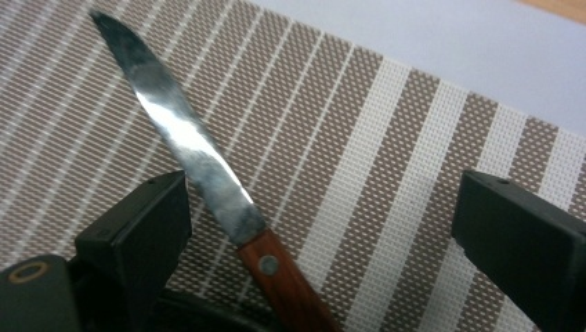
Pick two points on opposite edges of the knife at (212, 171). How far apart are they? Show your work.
Real size ≈ 1.3 cm
Edge pixels: (194, 184), (226, 163)
Size in pixels = √((226 - 194)² + (184 - 163)²) = 38 px
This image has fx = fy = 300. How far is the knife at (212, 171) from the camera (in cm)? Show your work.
Distance = focal length · real size / size in pixels = 300 · 1.3 / 38 = 10.3 cm
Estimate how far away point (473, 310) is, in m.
0.098
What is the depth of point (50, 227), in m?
0.104
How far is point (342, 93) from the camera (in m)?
0.111
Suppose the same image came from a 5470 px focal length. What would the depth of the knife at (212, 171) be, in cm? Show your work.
Distance = focal length · real size / size in pixels = 5470 · 1.3 / 38 = 187.1 cm
